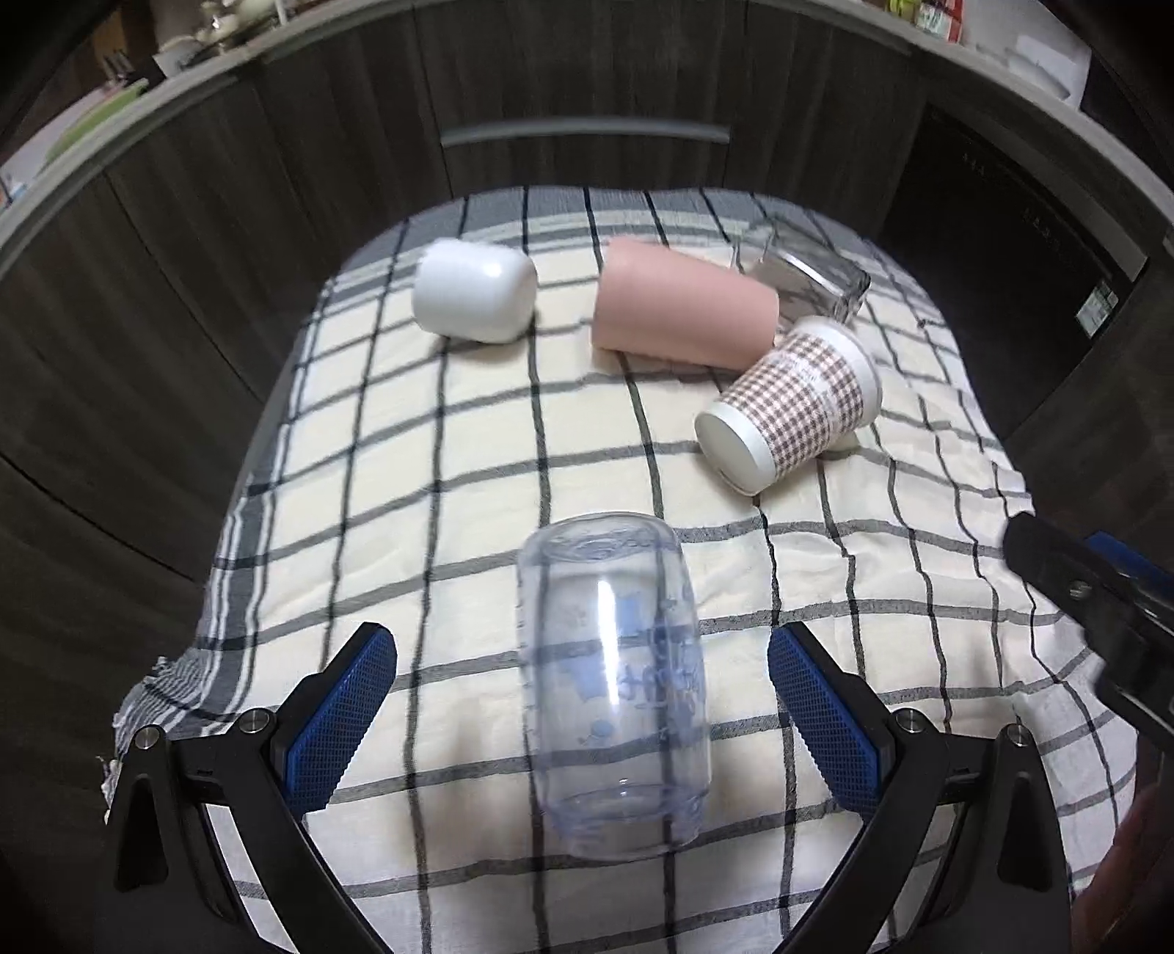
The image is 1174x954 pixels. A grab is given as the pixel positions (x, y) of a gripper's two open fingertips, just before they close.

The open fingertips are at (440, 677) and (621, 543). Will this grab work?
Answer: No

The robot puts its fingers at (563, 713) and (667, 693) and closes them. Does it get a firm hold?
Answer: No

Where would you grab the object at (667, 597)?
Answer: [[495, 688], [724, 667]]

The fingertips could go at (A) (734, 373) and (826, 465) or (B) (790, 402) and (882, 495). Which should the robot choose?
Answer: A

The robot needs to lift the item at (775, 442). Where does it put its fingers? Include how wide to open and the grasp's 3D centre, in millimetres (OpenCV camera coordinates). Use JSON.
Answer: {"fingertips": [[735, 359], [847, 462]], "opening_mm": 84, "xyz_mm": [112, -49, 220]}

